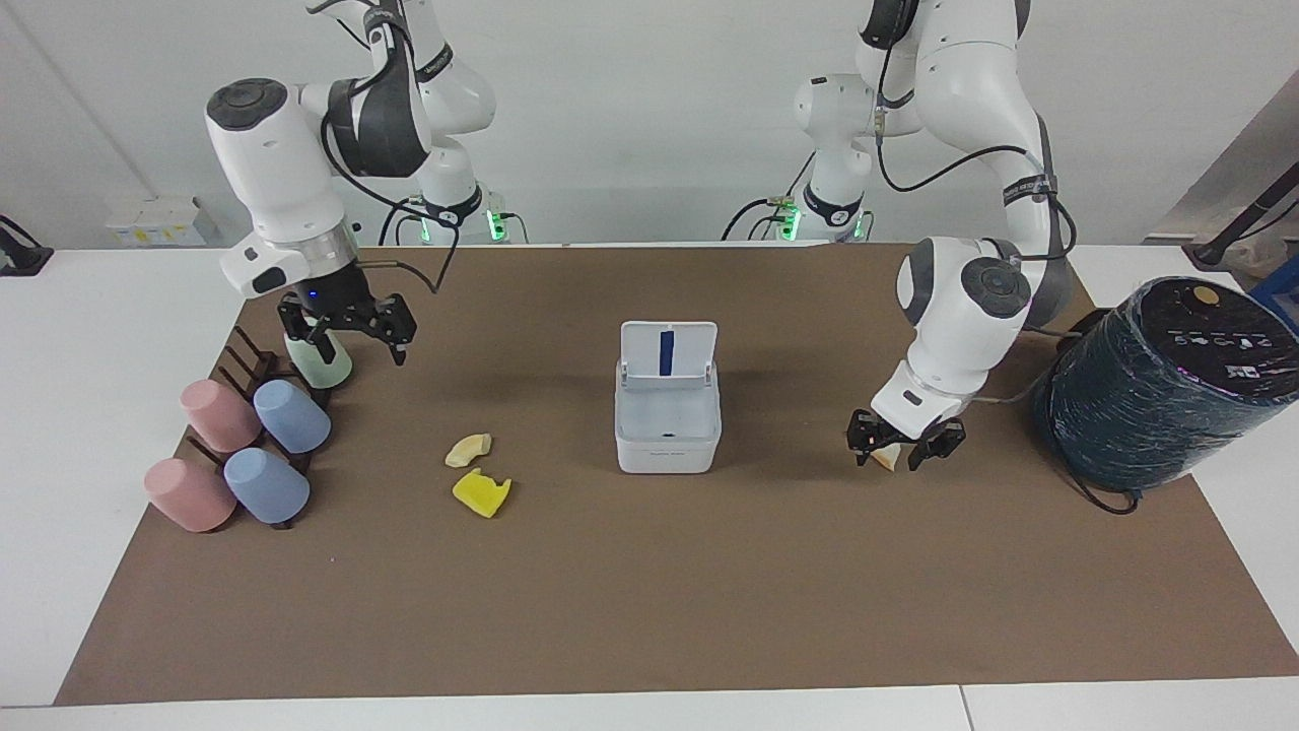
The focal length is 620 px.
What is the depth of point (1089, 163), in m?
1.909
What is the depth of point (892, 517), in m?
0.920
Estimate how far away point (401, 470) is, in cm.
94.9
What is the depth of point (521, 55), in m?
1.561
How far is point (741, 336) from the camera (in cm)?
111.3
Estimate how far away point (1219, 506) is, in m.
0.947
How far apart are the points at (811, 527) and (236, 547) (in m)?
0.817
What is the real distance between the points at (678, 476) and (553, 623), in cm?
27.3
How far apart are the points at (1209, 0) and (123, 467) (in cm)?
248.1
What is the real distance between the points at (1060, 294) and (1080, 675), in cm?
50.6
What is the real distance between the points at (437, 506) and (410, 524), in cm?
4.4
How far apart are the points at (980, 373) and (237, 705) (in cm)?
95.7
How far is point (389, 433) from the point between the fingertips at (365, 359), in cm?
21.8
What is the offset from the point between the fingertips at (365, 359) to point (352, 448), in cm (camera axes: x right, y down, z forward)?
-9.5, 13.6, 16.3
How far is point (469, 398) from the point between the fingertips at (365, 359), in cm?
23.7
